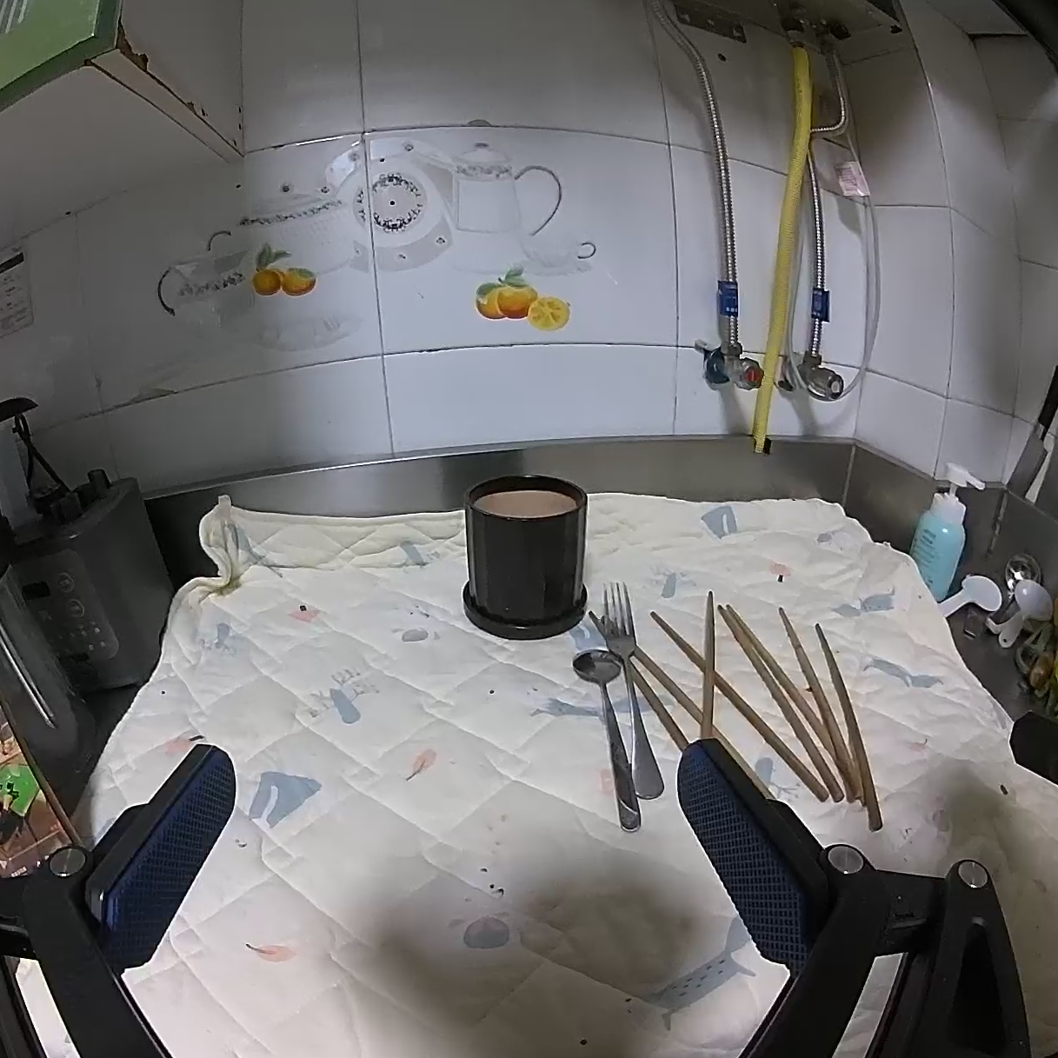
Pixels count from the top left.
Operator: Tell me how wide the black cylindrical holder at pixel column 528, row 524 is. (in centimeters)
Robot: 9.7
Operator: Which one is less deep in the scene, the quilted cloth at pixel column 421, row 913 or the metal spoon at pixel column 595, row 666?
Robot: quilted cloth
